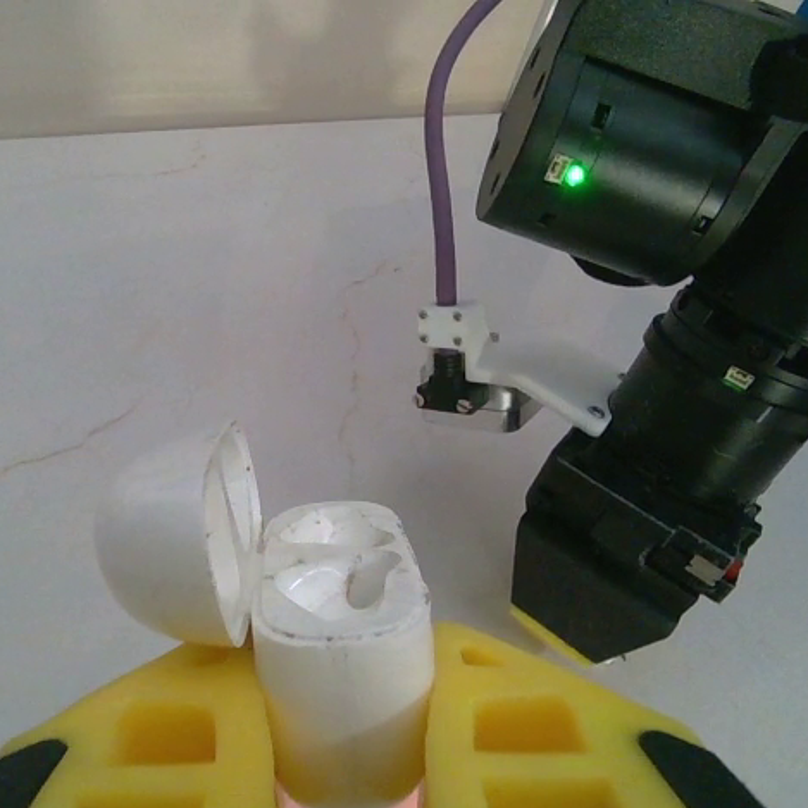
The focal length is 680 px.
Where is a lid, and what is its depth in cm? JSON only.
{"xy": [178, 521], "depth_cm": 6.9}
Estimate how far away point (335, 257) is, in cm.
46.6
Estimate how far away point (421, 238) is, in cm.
51.8
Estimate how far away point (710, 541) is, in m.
0.197
